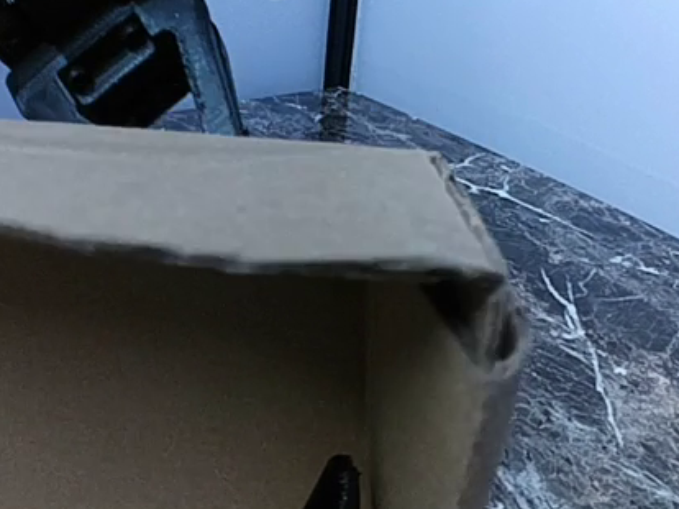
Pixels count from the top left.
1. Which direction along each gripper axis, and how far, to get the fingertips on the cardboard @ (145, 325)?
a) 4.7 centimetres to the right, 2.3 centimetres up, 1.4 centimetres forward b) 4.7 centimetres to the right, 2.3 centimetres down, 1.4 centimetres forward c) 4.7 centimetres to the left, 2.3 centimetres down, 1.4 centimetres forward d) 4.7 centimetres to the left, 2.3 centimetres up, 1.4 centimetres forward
d) 4.7 centimetres to the left, 2.3 centimetres up, 1.4 centimetres forward
